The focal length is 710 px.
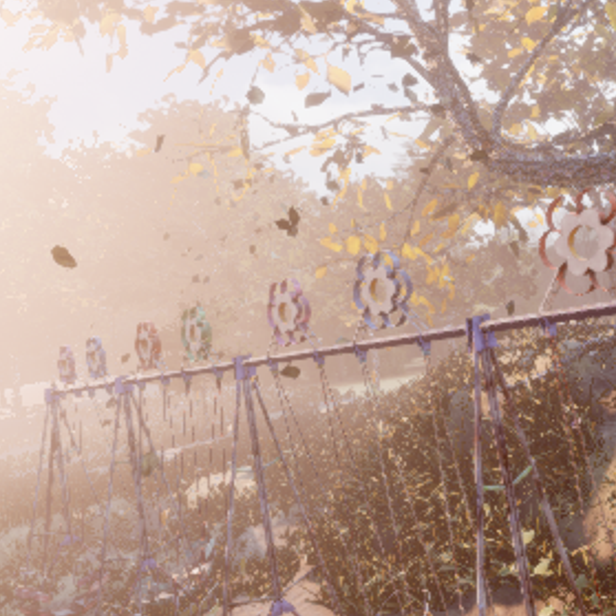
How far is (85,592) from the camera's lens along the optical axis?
23223 mm

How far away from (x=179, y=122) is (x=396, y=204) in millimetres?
20004

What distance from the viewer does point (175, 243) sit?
56028mm

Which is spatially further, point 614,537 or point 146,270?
point 146,270

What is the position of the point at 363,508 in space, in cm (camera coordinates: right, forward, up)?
(168, 1992, -548)

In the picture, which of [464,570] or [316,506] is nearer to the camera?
[464,570]

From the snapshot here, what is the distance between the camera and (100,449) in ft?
184

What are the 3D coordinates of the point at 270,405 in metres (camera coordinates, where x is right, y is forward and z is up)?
(-2.90, 67.01, -8.68)

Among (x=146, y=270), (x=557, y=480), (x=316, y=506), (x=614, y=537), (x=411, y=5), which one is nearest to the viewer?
(x=614, y=537)

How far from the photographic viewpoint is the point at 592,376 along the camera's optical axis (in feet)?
61.2

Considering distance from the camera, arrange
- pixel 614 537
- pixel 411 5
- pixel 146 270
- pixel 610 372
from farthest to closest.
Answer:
pixel 146 270
pixel 411 5
pixel 610 372
pixel 614 537

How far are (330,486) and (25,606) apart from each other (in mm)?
11523

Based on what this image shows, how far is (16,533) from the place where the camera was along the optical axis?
29907 millimetres

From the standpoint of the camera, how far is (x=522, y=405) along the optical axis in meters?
18.0

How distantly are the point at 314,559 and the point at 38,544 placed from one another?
14.3 metres

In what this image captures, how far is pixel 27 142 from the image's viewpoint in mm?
78249

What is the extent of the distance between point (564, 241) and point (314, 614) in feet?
42.0

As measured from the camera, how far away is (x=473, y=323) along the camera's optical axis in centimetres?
854

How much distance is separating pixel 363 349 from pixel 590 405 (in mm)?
9481

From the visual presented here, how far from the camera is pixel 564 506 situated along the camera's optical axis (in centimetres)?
1591

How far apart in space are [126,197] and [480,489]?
6139 centimetres

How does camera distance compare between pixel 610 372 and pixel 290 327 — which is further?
pixel 610 372

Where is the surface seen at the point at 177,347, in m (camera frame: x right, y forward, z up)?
(-7.95, 47.50, -2.36)
